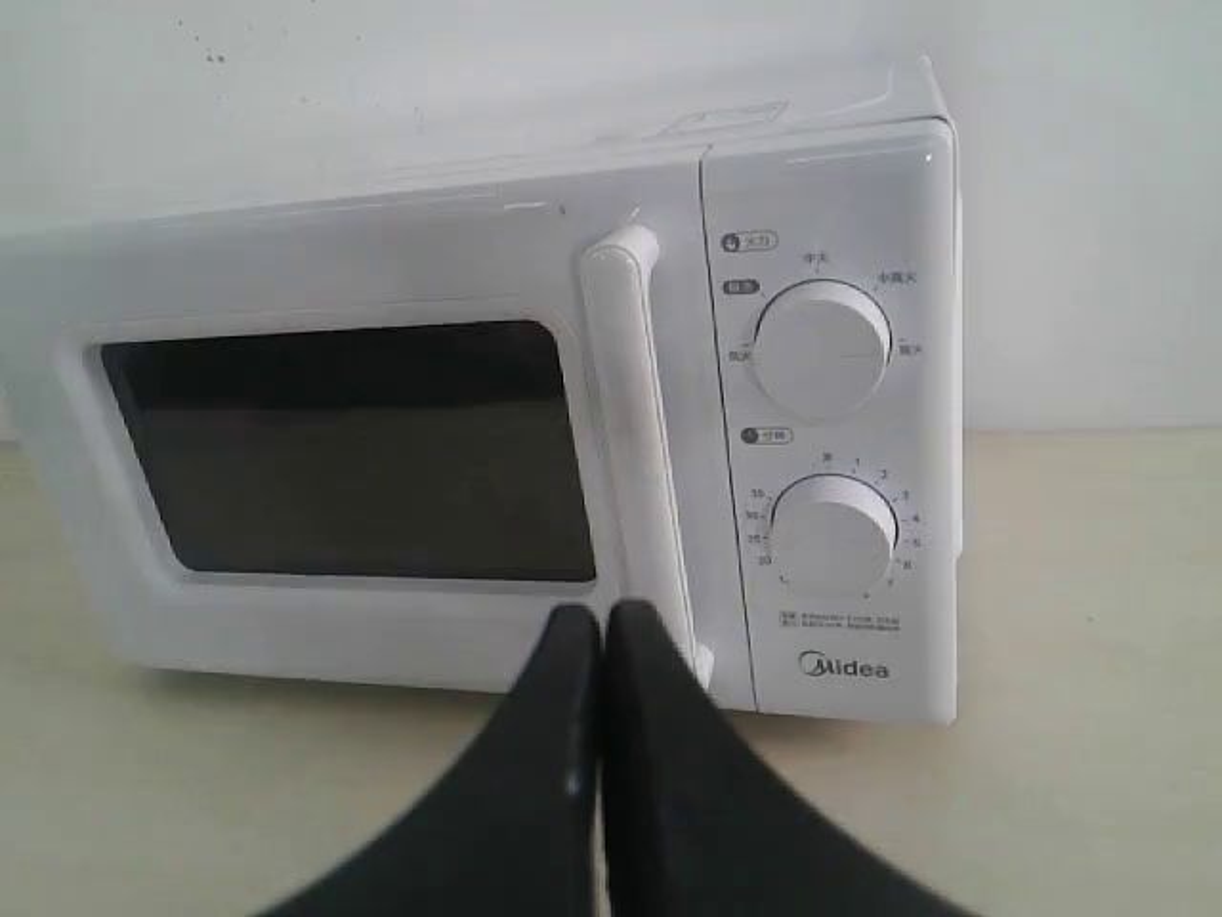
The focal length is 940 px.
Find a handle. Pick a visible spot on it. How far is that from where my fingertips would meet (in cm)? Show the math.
Where the fingertips would meet: at (603, 668), depth ≈ 12.0 cm
Handle: at (617, 266), depth ≈ 30.3 cm
Forward = object depth - fingertip depth = 30.3 - 12.0 = 18.3 cm
Right of the fingertips ≈ 0.4 cm
Down from the fingertips ≈ -8.1 cm
Total distance = √(forward² + right² + down²) = √(18.3² + 0.4² + (-8.1)²) = 20.0 cm
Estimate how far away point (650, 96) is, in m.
0.59
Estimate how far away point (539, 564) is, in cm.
41.1
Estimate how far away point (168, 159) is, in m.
0.74
